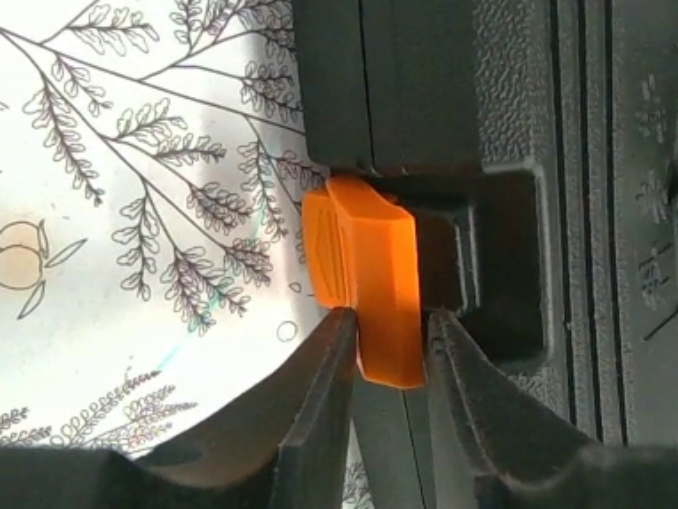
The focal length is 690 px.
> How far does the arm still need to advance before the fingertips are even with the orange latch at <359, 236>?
0.6 centimeters
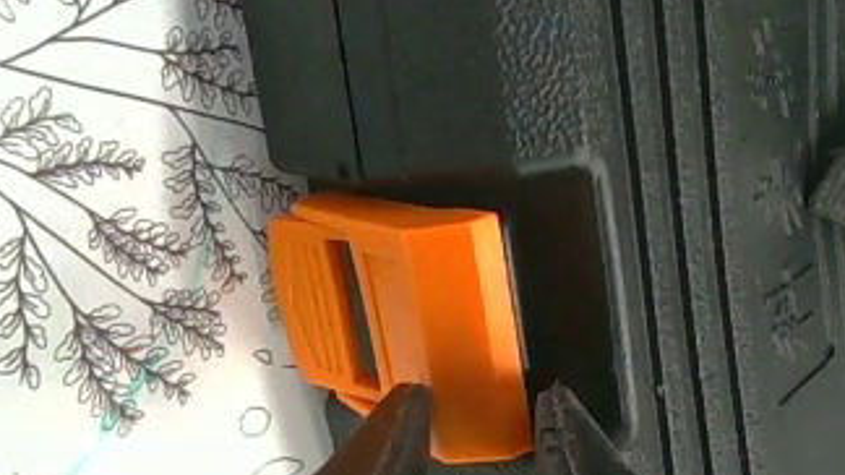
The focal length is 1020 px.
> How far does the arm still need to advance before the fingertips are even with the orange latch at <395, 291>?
1.0 centimeters
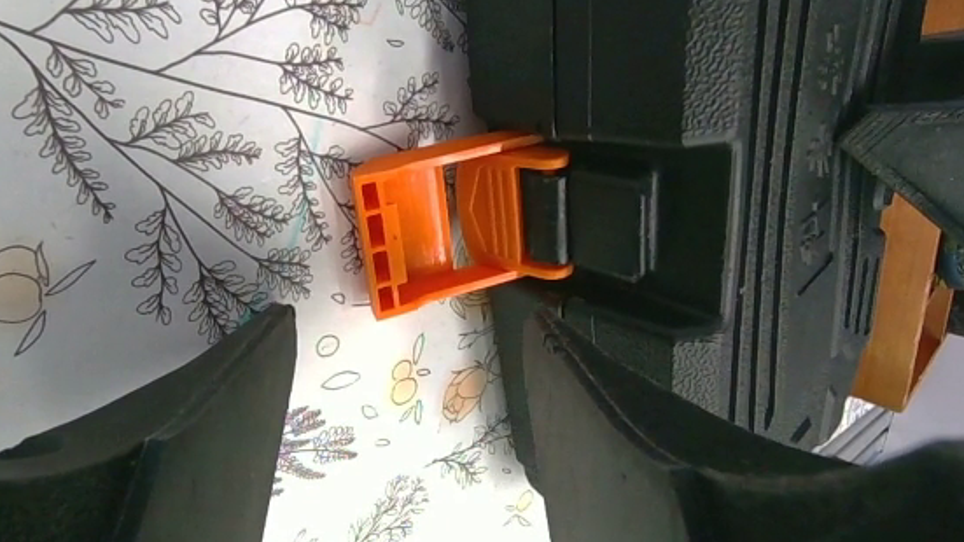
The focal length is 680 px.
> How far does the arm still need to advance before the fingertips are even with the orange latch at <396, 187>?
2.7 centimeters
